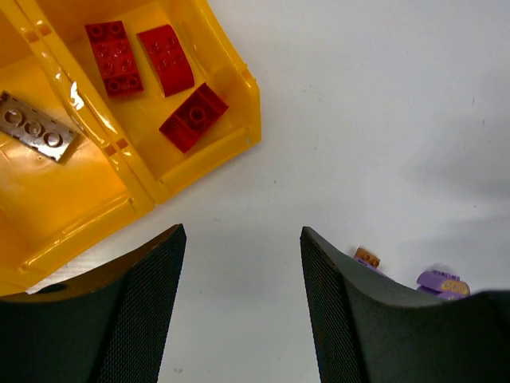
<question>Should someone behind the camera, looking the same way, grab the red lego located at x=163, y=49 with their left or right hand to avoid reaching across their body?</question>
<answer>Left.</answer>
<question>If I push the yellow tray located at x=59, y=207 from its left side, will it move away from the centre or toward the centre of the photo?</question>
<answer>Toward the centre.</answer>
